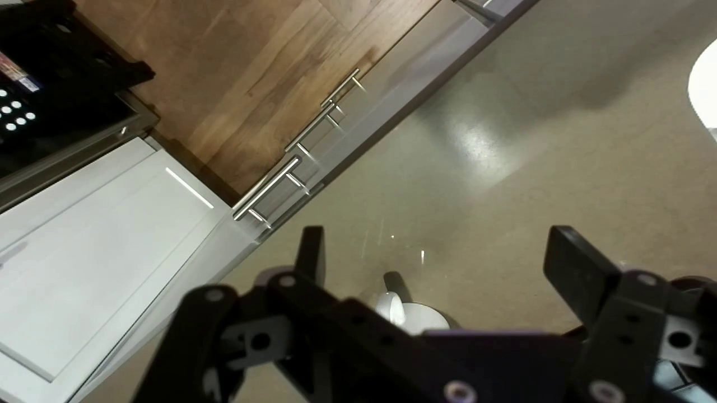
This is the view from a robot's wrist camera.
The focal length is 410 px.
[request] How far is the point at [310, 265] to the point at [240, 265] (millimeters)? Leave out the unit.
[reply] 298
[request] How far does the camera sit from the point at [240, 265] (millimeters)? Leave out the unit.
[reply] 406
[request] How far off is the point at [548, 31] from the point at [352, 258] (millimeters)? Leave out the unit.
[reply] 239
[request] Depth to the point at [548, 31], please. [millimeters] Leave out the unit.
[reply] 272
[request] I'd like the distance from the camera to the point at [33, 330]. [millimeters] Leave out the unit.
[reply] 780
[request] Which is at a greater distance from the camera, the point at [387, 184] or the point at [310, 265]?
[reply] point at [387, 184]
